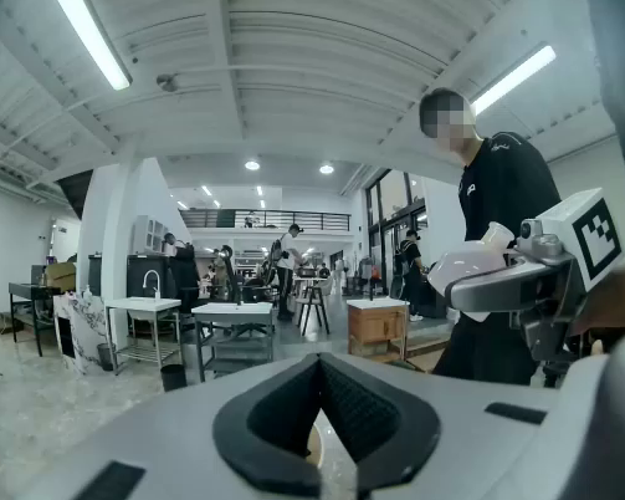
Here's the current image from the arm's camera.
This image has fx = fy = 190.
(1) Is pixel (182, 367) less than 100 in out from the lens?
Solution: yes
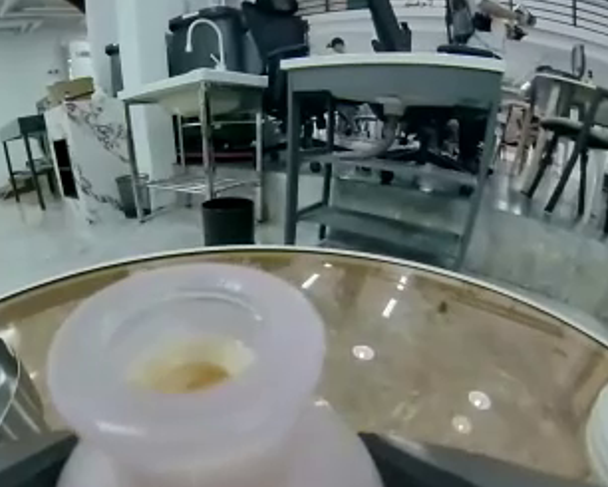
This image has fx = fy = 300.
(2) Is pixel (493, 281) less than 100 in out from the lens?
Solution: yes
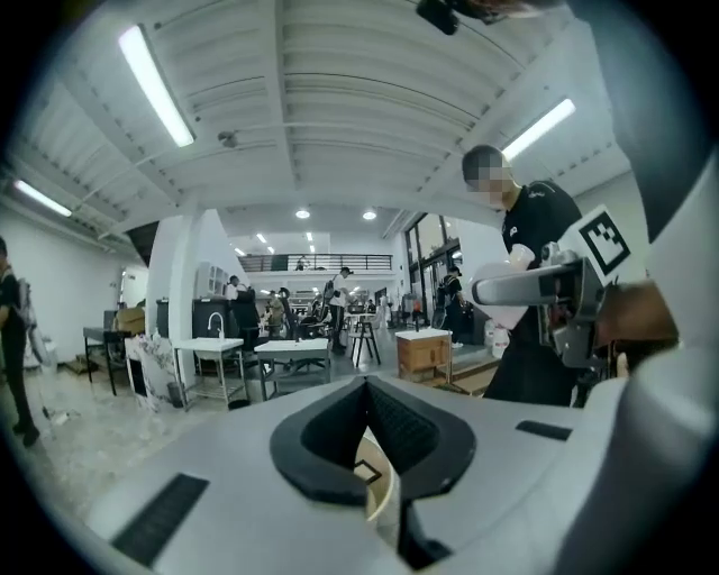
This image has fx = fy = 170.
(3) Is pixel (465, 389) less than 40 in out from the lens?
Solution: no
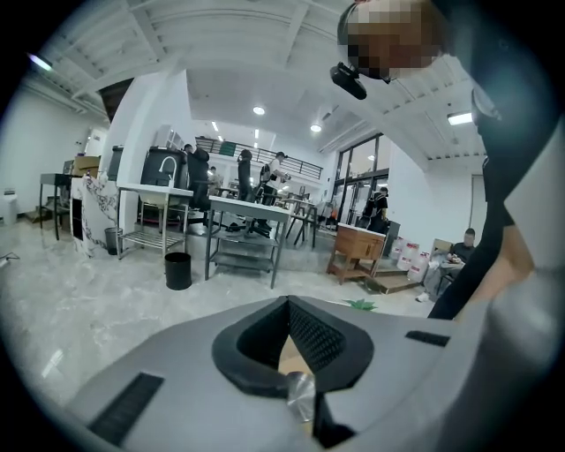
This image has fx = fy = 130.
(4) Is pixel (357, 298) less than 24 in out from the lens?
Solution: no
